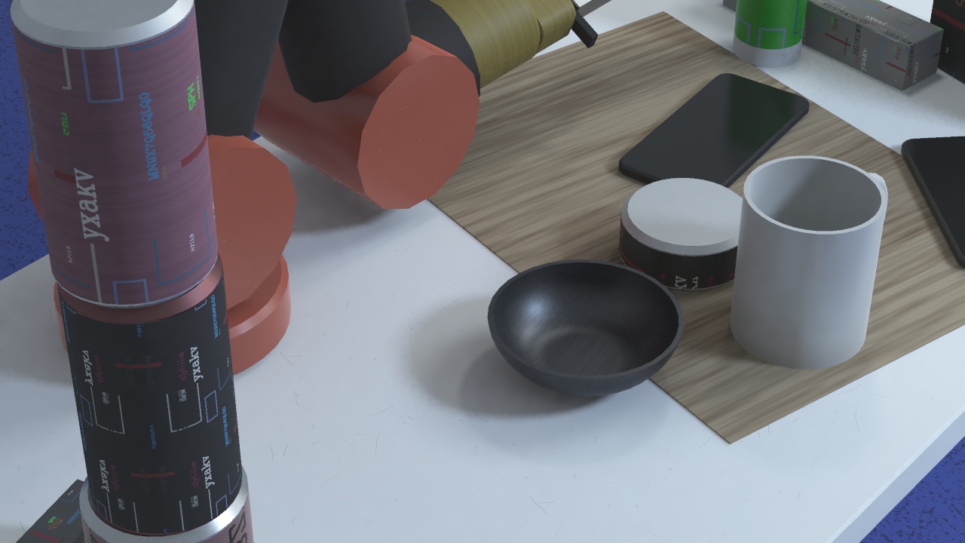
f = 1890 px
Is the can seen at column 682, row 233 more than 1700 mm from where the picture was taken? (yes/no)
no
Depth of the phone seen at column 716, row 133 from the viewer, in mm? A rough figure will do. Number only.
1328
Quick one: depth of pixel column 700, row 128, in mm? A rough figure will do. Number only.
1333
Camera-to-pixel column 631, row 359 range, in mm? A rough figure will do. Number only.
1129
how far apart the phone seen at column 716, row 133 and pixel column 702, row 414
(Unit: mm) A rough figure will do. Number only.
297
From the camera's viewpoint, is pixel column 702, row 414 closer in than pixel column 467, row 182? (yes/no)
yes
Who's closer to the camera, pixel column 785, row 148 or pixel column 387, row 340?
pixel column 387, row 340
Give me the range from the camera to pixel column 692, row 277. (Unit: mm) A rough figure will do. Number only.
1180
